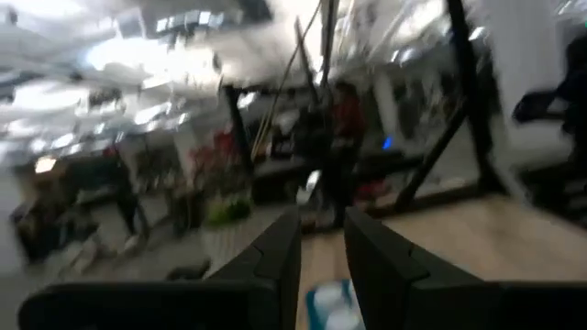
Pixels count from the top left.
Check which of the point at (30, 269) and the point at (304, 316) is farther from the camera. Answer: the point at (30, 269)
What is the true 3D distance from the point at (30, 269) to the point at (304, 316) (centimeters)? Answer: 474 centimeters
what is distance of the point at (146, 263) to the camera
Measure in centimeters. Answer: 288 centimeters
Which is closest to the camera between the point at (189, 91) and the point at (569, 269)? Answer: the point at (569, 269)
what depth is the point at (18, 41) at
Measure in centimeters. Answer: 304 centimeters
